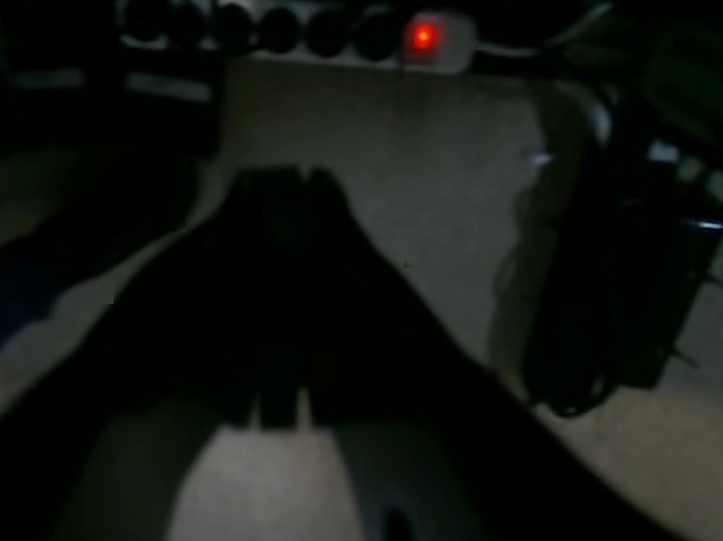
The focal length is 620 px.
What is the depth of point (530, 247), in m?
0.598
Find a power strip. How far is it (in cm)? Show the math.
Pixel: (282, 28)
Opposite edges: (118, 16), (474, 44)
Size in pixels = √((474 − 118)² + (44 − 16)²) = 357 px
Real size ≈ 29.7 cm
Distance from the camera = focal length × real size ÷ size in pixels = 620 × 29.7 ÷ 357 = 51.6 cm
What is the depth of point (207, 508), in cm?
84.6
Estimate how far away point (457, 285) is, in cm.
63.5
